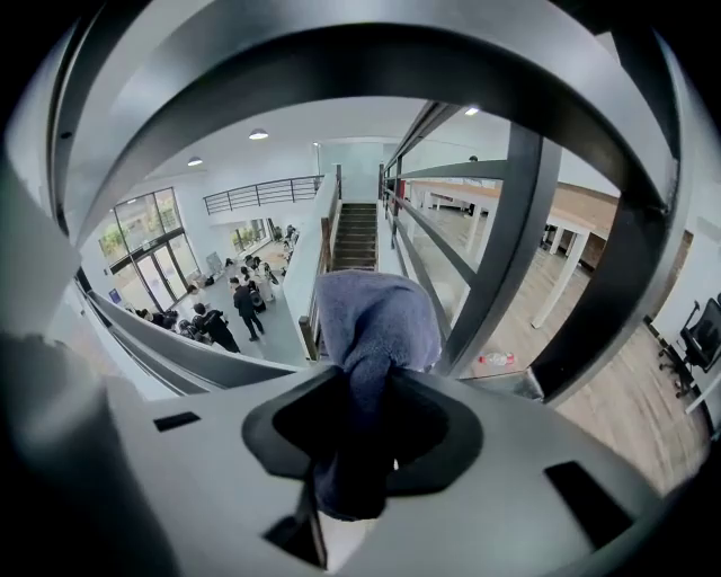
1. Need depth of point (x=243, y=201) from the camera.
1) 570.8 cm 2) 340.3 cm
1
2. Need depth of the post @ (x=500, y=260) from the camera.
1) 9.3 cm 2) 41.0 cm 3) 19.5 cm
3
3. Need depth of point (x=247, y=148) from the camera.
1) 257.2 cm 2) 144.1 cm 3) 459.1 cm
3
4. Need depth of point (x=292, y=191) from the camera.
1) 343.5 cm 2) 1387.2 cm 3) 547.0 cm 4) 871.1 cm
3
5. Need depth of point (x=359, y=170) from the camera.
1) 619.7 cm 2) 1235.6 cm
1
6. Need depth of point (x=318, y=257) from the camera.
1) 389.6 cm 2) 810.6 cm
1
